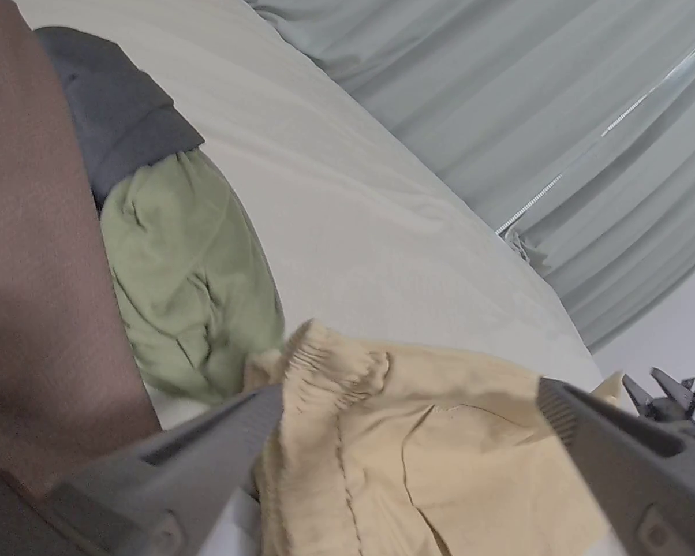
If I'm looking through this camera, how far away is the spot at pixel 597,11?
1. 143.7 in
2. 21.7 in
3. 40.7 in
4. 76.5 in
2
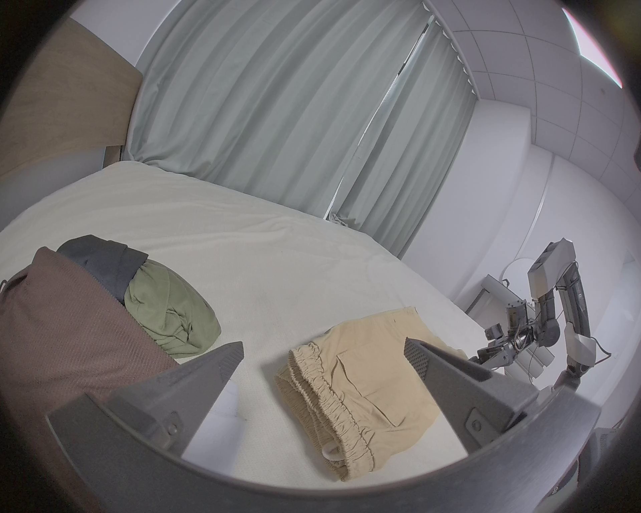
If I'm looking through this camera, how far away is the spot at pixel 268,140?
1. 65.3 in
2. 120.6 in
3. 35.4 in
3
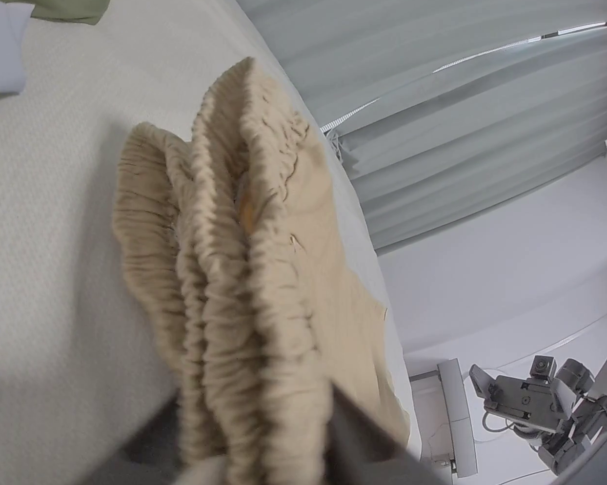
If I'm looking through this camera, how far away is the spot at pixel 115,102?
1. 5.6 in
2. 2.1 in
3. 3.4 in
3
